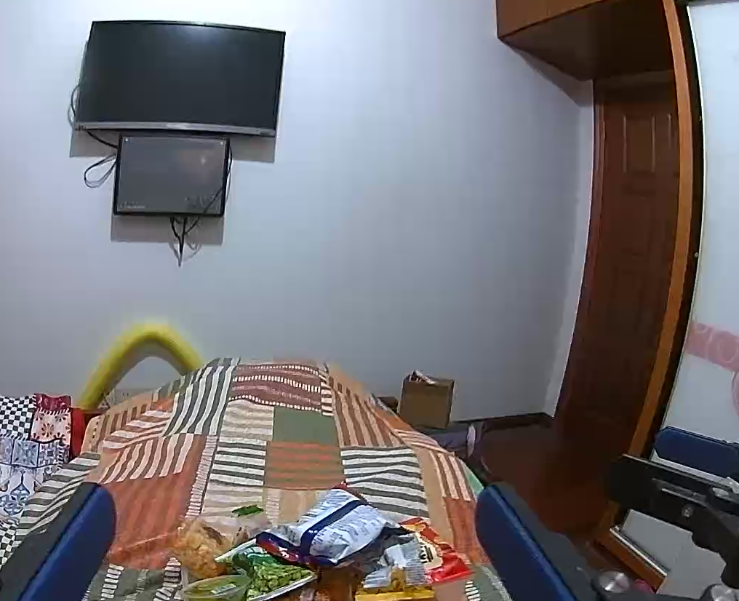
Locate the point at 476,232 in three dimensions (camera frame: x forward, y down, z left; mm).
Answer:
(2041, -323, -501)

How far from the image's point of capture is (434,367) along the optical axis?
2.08 metres

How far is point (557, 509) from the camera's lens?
5.367 ft

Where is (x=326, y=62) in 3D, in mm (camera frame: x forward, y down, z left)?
(1616, -960, 136)

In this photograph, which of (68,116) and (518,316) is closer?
(68,116)

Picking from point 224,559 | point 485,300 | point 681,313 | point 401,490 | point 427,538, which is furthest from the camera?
point 485,300

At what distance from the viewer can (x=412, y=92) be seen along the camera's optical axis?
1.79 meters

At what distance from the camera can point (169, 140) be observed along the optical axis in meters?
1.37

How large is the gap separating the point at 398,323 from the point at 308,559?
1654 mm

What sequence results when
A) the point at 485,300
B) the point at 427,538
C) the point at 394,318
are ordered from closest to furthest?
the point at 427,538 < the point at 394,318 < the point at 485,300

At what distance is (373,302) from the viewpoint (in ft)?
6.17

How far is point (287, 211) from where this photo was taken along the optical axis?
1.66 meters

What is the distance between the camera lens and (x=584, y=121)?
2.24 m

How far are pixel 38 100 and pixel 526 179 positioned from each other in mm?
2178

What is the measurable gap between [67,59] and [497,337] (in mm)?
2283

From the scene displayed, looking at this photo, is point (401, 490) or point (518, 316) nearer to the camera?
point (401, 490)

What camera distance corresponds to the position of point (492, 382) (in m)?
2.27

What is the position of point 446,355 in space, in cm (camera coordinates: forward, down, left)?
(210.0, 25.3, -37.1)

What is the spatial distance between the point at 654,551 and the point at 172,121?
7.254ft

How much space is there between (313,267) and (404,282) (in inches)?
16.29

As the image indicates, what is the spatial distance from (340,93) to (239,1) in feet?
1.84

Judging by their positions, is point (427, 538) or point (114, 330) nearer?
point (427, 538)

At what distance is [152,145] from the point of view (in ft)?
4.41
